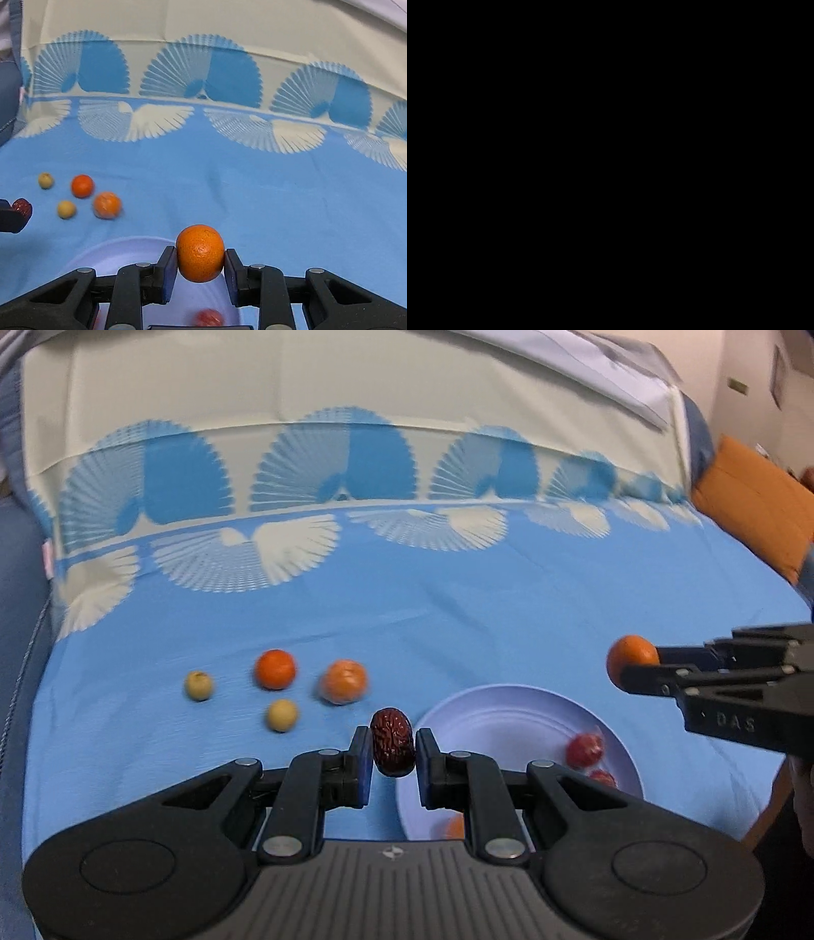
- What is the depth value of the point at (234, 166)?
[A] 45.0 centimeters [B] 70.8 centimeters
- [A] 45.0 centimeters
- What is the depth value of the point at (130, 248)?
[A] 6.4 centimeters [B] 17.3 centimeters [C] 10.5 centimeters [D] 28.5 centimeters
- [D] 28.5 centimeters
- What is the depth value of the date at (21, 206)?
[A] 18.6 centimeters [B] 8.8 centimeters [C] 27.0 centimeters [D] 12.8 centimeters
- [A] 18.6 centimeters
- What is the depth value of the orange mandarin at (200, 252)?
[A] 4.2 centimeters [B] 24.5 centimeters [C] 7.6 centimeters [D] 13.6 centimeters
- [D] 13.6 centimeters
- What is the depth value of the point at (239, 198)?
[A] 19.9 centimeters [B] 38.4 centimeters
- [B] 38.4 centimeters
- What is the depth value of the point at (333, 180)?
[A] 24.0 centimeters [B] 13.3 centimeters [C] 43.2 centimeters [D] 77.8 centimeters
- [C] 43.2 centimeters
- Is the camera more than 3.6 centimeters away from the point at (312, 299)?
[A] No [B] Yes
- [B] Yes
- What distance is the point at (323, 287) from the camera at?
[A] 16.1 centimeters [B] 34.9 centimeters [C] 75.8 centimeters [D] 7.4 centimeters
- [D] 7.4 centimeters
